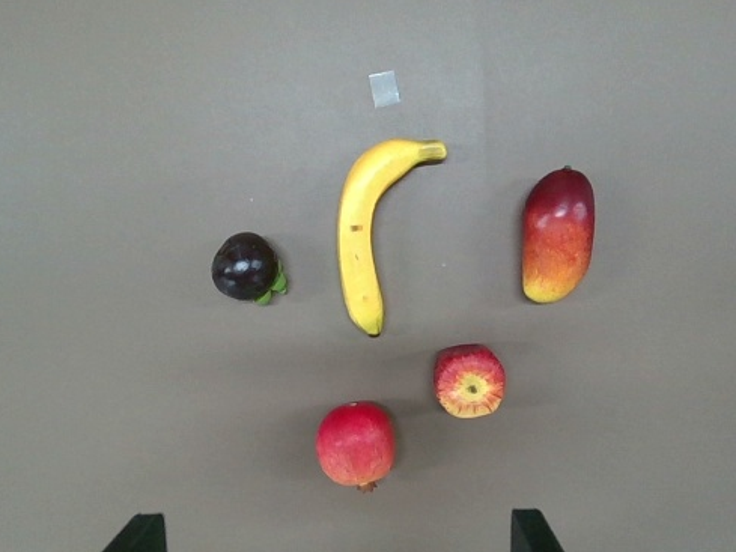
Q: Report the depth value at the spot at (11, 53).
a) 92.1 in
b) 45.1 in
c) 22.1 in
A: c) 22.1 in
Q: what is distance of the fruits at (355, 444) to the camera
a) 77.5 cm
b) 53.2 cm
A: b) 53.2 cm
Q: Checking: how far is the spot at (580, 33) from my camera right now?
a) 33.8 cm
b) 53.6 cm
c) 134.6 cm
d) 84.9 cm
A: b) 53.6 cm
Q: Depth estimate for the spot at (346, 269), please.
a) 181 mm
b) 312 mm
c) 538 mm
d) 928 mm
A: c) 538 mm
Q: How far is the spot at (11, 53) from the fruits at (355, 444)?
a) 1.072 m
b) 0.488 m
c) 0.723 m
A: b) 0.488 m
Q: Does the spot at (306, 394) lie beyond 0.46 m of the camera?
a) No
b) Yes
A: b) Yes
